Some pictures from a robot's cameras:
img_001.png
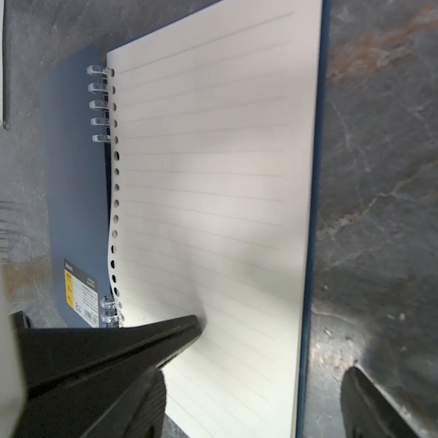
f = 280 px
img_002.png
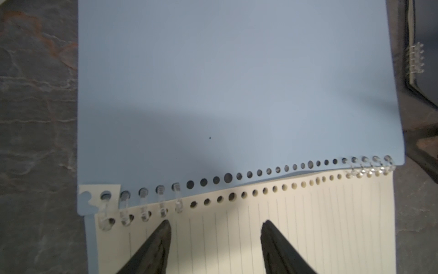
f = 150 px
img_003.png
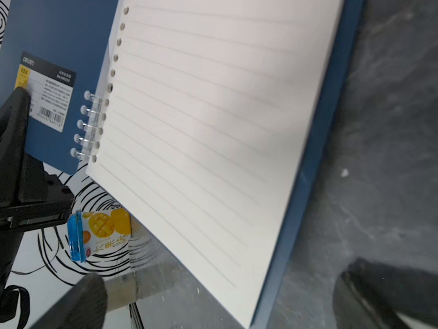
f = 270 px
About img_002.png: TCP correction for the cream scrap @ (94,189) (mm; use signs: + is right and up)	(-72, 23)
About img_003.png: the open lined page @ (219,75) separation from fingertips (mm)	79
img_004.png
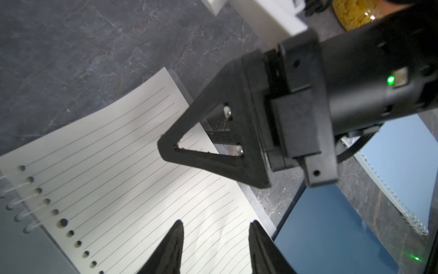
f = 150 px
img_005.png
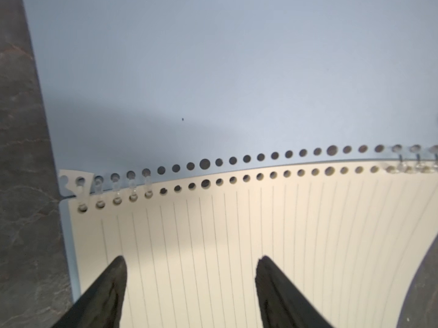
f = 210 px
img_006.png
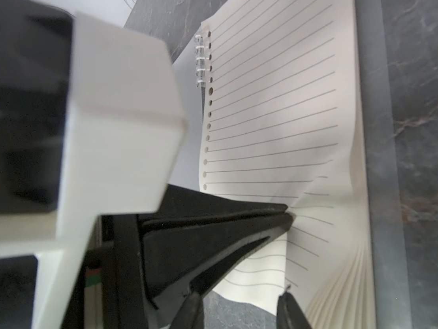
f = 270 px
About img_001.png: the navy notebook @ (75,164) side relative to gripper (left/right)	left
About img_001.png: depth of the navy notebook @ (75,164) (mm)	235
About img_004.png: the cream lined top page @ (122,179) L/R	left
